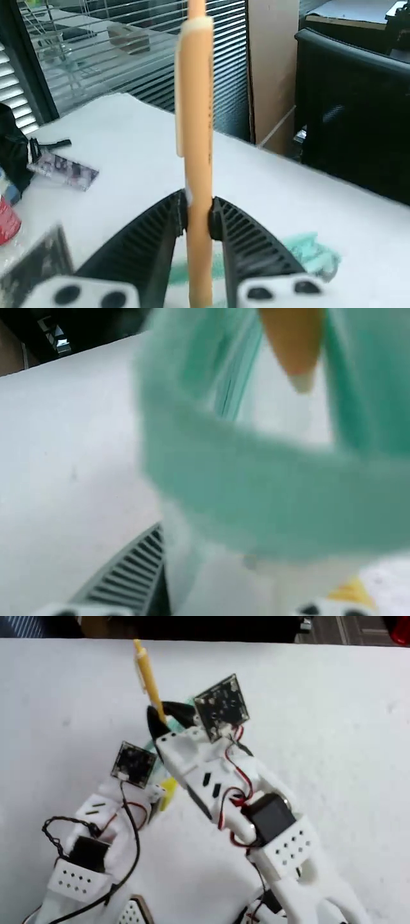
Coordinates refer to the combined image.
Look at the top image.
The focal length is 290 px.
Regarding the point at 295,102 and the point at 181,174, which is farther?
the point at 295,102

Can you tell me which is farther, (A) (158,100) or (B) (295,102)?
(B) (295,102)

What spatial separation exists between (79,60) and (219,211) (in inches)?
26.68

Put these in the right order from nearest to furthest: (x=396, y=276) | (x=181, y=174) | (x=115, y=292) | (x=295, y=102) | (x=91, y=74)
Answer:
1. (x=115, y=292)
2. (x=396, y=276)
3. (x=181, y=174)
4. (x=91, y=74)
5. (x=295, y=102)

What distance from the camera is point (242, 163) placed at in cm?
51.5

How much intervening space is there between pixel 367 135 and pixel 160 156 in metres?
0.38

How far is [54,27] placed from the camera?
1.990 feet

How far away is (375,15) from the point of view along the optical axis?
118.1 cm

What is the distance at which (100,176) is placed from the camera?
49.5 cm

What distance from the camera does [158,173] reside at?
500 millimetres

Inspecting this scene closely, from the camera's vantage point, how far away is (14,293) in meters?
0.34

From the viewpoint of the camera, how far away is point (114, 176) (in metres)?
0.49

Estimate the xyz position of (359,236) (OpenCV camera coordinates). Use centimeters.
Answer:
(19.9, 11.1, 39.0)

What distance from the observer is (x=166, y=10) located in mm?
805

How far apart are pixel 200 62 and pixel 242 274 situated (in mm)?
75

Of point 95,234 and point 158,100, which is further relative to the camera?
point 158,100

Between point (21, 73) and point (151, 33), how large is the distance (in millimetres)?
349

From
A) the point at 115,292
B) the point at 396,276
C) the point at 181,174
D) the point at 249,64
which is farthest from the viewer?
the point at 249,64

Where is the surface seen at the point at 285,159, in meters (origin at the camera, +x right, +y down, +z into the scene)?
(0.133, 0.010, 0.521)

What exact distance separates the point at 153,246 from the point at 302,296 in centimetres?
4.8

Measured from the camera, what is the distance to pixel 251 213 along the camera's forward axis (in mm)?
425

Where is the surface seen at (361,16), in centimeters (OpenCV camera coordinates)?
(61.7, -56.3, 118.4)

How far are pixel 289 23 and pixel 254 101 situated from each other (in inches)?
13.51
